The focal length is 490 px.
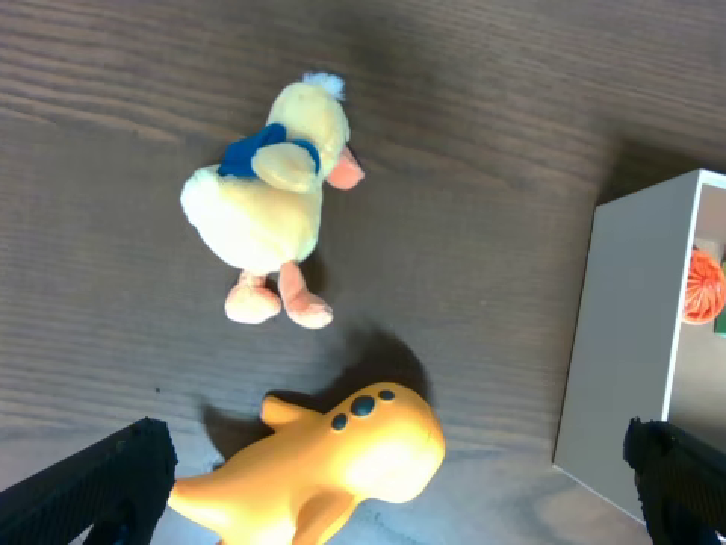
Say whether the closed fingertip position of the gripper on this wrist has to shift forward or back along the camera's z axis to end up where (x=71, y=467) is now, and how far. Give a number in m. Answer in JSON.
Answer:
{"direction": "back", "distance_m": 0.020}

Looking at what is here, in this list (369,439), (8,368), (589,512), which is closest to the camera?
(369,439)

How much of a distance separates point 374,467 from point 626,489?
133 millimetres

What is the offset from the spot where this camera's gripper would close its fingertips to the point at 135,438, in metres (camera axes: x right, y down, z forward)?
(-0.045, -0.005, -0.007)

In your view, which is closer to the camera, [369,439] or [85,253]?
[369,439]

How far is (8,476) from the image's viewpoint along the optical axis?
11.76 inches

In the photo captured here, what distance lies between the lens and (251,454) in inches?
10.67

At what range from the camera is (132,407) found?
0.308 metres

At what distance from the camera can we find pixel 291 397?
31.7 centimetres

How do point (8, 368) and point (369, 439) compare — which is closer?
point (369, 439)

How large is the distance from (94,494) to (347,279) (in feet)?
0.834

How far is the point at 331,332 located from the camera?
1.061ft

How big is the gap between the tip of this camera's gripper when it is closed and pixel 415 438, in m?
0.177

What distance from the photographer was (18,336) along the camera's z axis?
0.306m

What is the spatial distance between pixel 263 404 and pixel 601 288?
230 millimetres

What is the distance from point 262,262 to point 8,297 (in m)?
0.159

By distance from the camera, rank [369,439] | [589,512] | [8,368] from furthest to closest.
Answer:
[589,512] → [8,368] → [369,439]

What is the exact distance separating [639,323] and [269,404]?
22.2 cm

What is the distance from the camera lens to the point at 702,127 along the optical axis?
1.192 ft

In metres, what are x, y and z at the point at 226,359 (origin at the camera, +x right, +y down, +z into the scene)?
(-0.086, 0.055, 0.316)

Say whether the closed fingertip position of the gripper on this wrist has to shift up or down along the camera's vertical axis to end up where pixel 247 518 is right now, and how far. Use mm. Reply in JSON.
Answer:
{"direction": "down", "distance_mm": 88}

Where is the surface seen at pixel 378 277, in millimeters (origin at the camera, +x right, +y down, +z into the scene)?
(11, 4, 329)

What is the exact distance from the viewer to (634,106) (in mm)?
359

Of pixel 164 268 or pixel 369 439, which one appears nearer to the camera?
pixel 369 439

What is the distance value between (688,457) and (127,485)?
0.302ft

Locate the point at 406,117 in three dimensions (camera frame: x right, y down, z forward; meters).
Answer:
(0.030, -0.108, 0.340)

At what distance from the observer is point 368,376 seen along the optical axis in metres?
0.323
